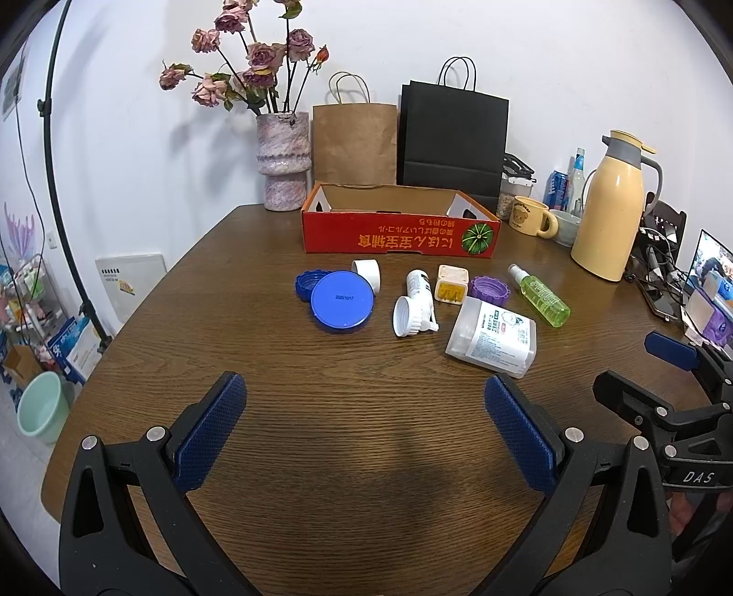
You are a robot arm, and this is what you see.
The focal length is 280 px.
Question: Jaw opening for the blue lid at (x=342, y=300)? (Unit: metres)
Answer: About 0.063 m.

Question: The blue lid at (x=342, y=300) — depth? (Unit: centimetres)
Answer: About 28.5 cm.

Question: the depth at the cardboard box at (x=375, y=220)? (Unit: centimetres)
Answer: About 41.4 cm.

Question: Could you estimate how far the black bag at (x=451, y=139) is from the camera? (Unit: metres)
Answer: About 0.557 m.

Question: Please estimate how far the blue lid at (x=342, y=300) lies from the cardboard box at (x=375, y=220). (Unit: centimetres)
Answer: About 17.7 cm.

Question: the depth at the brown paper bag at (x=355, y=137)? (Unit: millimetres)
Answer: About 592 mm.

